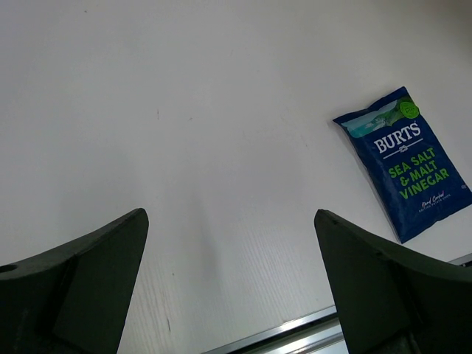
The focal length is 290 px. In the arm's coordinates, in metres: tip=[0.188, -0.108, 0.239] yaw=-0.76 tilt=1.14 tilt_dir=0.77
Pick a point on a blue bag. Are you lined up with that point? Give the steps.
Blue bag: at (418, 184)
Where the gripper would land, going straight down: (218, 242)
Error right in the picture ≈ 0.270 m
Error up in the picture ≈ 0.079 m
Picture right, in the arm's axes = (cos(yaw), sin(yaw)) = (cos(-0.76), sin(-0.76)) = (0.725, -0.689)
Picture up, in the arm's axes = (-sin(yaw), cos(yaw)) = (0.689, 0.725)
Move = error right × picture right + error up × picture up = 0.270 × (0.725, -0.689) + 0.079 × (0.689, 0.725) = (0.250, -0.129) m
Target = tip + move = (0.188, -0.108) + (0.250, -0.129) = (0.438, -0.237) m
Distance to move = √(0.250² + (-0.129)²) = 0.281 m
Lined up (within 0.02 m)? 0.281 ≥ 0.02, so no
